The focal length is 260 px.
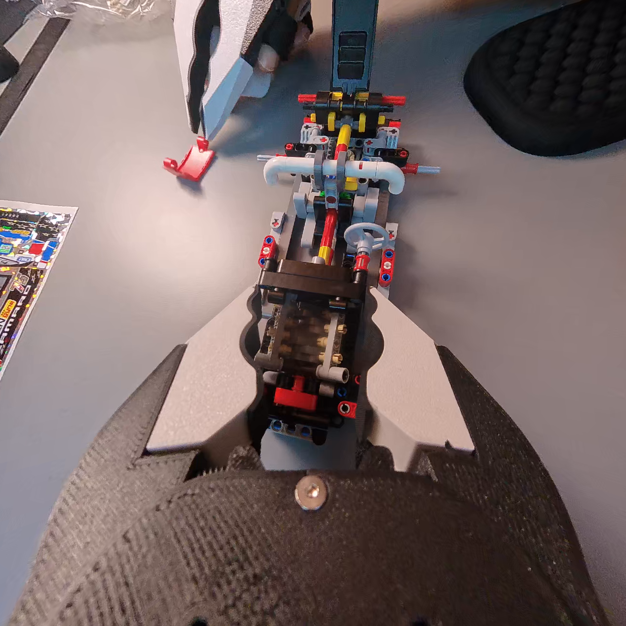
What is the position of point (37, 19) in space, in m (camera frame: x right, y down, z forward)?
(-0.341, -0.364, 0.325)

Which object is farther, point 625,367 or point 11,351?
point 11,351

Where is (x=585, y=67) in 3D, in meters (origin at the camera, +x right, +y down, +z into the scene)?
(0.201, -0.181, 0.194)

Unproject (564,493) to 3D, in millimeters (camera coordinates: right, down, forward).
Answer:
(132, 95, 139)

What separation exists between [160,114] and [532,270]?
34.7 centimetres

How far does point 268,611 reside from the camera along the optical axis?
0.04 m

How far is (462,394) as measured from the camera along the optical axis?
75 millimetres

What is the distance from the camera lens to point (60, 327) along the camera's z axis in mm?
197

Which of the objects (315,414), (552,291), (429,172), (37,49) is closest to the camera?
(315,414)

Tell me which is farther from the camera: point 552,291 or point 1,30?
point 1,30

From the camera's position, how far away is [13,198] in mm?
240

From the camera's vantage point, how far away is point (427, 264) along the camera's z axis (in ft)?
0.60

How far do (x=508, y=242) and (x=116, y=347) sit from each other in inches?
11.26

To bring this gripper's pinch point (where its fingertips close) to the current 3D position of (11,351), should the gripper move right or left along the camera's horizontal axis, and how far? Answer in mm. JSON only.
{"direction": "left", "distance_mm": 223}

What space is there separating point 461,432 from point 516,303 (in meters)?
0.15

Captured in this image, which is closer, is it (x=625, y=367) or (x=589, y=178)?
(x=625, y=367)

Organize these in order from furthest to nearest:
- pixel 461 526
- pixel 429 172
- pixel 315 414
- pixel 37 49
pixel 37 49, pixel 429 172, pixel 315 414, pixel 461 526

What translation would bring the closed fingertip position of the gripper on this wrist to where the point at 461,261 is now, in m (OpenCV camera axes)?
(0.103, -0.021, 0.029)

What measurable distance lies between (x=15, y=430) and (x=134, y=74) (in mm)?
345

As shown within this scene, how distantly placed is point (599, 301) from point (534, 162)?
0.368ft

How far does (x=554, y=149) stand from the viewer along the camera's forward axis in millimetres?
193

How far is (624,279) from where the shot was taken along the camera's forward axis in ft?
0.55

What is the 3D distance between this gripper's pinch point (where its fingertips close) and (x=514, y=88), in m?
0.22

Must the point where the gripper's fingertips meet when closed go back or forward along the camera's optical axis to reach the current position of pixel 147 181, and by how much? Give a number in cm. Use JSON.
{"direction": "forward", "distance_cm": 7.9}

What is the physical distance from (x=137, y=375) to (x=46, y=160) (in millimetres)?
242

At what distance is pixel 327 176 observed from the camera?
14.7cm

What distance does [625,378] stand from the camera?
151mm
